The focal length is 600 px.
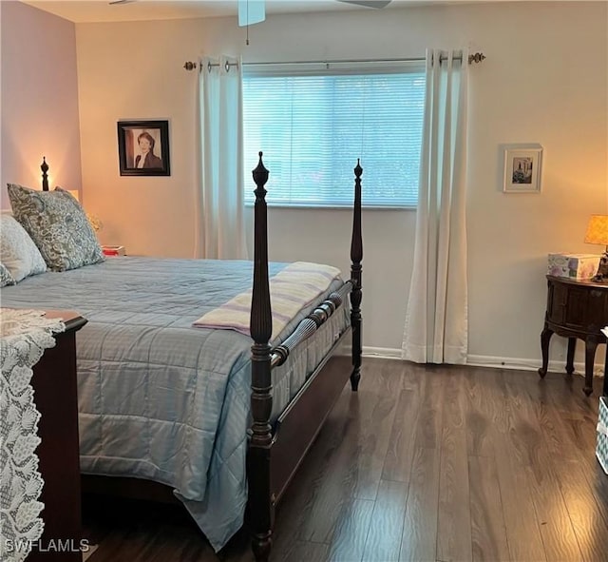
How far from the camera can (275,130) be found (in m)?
4.65

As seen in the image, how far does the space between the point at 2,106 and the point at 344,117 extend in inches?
94.3

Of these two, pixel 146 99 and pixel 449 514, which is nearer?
pixel 449 514

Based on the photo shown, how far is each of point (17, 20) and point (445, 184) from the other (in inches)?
126

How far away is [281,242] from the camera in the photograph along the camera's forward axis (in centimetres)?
477

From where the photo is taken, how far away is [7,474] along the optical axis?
3.76 ft

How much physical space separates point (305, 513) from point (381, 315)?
2.36 meters

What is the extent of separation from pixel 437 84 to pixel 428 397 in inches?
85.8

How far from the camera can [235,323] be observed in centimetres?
221

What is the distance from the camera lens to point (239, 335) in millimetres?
2180

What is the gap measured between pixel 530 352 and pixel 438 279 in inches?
34.9

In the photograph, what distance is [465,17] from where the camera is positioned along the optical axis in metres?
4.21

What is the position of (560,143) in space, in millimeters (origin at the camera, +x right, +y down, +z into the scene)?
(1789, -963, 4180)

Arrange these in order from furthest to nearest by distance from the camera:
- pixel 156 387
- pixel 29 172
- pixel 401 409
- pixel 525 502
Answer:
1. pixel 29 172
2. pixel 401 409
3. pixel 525 502
4. pixel 156 387

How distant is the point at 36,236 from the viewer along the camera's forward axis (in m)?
3.36

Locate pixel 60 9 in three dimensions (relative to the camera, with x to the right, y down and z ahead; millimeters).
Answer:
(-1794, -2000, 4402)

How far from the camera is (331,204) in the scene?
464cm

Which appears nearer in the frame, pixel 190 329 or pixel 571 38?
pixel 190 329

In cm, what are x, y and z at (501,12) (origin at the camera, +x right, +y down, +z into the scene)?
(137, -186, 415)

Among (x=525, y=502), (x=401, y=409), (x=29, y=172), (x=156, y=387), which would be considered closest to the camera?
(x=156, y=387)

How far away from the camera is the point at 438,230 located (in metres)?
4.35

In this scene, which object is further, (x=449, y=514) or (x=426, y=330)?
(x=426, y=330)

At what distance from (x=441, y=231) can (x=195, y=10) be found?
2448 mm
